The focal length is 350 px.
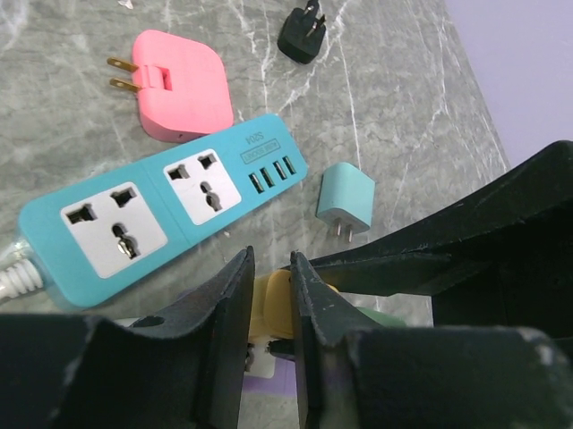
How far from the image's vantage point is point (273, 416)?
8.19 inches

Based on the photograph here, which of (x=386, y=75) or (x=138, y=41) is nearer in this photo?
(x=138, y=41)

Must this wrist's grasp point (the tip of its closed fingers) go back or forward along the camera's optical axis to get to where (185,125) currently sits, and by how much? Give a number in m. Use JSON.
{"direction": "forward", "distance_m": 0.054}

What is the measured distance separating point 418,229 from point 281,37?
22.7 centimetres

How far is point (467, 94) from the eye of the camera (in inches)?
22.36

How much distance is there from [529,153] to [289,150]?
1.860 ft

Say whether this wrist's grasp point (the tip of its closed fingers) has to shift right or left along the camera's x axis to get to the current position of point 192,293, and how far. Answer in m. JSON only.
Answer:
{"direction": "left", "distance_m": 0.020}

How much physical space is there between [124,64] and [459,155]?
17.26 inches

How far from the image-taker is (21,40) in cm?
17.5

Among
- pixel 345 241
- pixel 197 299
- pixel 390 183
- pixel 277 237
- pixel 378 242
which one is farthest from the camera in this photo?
pixel 390 183

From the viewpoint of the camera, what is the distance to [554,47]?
1.790 ft

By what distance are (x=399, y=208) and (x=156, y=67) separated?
0.833ft

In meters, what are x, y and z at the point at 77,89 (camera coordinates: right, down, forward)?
(-0.112, -0.068, 0.186)

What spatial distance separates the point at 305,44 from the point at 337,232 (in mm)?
159

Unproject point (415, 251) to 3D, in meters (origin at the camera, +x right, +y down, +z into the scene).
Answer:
(0.048, 0.013, 0.130)

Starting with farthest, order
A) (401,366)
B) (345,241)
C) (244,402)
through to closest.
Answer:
(345,241) → (244,402) → (401,366)

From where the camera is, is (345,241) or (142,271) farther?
(345,241)

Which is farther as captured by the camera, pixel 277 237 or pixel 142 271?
pixel 277 237

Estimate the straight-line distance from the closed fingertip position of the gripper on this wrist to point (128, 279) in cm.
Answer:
6.2

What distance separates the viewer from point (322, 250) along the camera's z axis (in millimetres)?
269

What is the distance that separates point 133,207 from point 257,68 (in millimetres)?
170

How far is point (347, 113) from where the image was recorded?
338mm

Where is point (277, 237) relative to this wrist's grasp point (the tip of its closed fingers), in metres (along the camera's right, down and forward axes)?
(0.000, -0.003, 0.096)

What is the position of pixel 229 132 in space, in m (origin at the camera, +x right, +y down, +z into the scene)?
(-0.032, -0.049, 0.203)

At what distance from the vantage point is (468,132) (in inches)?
20.57

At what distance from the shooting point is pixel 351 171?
0.889 feet

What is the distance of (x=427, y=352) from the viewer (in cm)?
3.2
